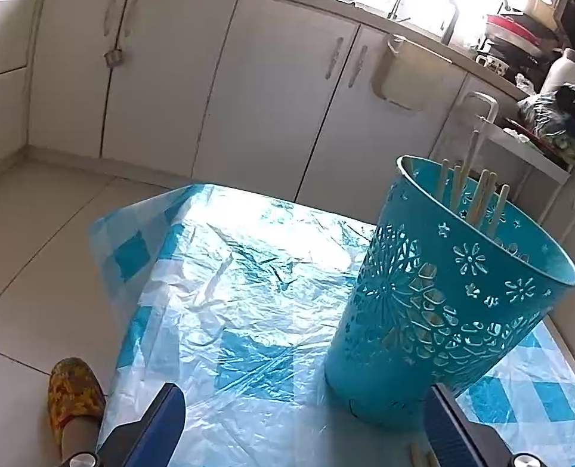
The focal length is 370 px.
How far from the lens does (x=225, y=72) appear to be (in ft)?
3.532

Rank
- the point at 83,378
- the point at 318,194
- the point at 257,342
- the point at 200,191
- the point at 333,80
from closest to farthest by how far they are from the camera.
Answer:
1. the point at 257,342
2. the point at 200,191
3. the point at 83,378
4. the point at 333,80
5. the point at 318,194

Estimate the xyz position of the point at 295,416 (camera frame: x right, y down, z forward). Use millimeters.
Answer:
(5, 117, 216)

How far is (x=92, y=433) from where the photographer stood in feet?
1.462

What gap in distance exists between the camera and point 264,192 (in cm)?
128.3

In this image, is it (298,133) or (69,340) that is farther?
(298,133)

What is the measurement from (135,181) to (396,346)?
1.290 metres

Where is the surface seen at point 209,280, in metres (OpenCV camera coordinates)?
(-0.065, 0.038, 0.301)

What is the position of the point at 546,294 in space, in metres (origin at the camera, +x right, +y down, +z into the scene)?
(0.127, 0.025, 0.147)

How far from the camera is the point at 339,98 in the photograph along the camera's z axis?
1.095 meters

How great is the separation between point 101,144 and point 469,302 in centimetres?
135.1

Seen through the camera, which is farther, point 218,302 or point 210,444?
point 218,302

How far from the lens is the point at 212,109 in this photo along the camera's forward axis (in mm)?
1139

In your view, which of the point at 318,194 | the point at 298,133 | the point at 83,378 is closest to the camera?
the point at 83,378

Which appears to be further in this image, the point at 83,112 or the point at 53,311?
the point at 83,112

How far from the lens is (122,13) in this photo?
962 millimetres

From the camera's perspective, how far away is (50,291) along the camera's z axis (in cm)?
75.3

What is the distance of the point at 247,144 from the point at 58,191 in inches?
26.84

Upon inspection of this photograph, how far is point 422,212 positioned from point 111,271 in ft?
1.424

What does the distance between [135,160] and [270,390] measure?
1.208m

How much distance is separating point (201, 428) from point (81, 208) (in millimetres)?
1094

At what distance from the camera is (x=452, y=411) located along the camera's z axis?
0.086 meters

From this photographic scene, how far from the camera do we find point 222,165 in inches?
48.79
